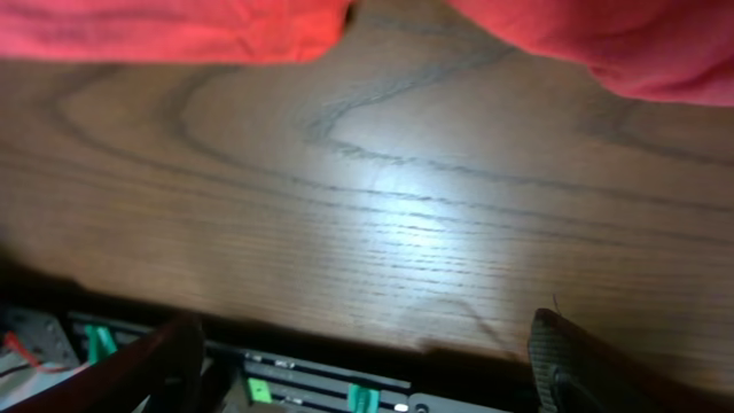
**Robot self-check: advance 18 cm in gripper direction; still short of the red cloth at x=654, y=45? (Y/N)**
N

**Tell me the horizontal and vertical moves to align the end effector with the red cloth at x=654, y=45.**
11.4 cm to the right and 6.8 cm up

